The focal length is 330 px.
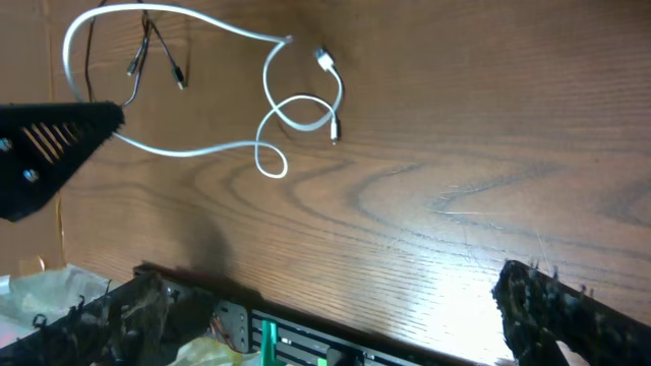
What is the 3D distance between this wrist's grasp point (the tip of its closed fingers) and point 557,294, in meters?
0.058

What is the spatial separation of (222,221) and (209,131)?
13.9cm

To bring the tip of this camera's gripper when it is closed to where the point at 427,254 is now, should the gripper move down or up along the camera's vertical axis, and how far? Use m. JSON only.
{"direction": "down", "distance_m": 0.042}

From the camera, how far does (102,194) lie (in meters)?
0.699

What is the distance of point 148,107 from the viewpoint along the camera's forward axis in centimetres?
58.6

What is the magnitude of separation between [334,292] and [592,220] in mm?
273

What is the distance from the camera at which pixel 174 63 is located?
0.536 m

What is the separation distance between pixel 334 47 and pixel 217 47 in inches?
7.89

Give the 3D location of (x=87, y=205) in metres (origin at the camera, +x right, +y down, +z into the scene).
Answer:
(-0.528, 0.056, 0.737)

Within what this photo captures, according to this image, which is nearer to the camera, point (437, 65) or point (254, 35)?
point (437, 65)

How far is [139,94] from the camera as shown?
1.958 ft

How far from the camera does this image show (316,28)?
0.394 metres

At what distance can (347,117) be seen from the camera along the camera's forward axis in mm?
382

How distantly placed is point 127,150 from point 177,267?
250 millimetres

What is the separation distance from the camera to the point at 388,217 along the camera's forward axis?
0.365 meters

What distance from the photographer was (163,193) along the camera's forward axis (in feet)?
1.908

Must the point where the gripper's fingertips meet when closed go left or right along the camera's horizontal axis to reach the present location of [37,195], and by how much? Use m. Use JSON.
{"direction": "left", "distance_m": 0.173}

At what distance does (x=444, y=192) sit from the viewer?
332 millimetres

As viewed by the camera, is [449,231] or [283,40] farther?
[283,40]

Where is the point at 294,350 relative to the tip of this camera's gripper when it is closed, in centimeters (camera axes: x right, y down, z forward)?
(-3.6, 18.5, 33.2)

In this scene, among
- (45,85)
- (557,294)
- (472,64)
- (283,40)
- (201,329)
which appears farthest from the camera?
(45,85)

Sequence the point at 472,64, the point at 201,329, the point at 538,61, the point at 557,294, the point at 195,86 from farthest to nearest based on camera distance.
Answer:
the point at 195,86 → the point at 201,329 → the point at 472,64 → the point at 538,61 → the point at 557,294

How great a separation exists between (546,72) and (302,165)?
0.881ft

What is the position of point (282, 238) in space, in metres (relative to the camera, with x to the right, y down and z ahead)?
(-0.054, 0.077, 0.447)

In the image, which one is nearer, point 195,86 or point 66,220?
point 195,86

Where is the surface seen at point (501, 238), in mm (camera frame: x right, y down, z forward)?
(168, 54, 308)

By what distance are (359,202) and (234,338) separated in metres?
0.275
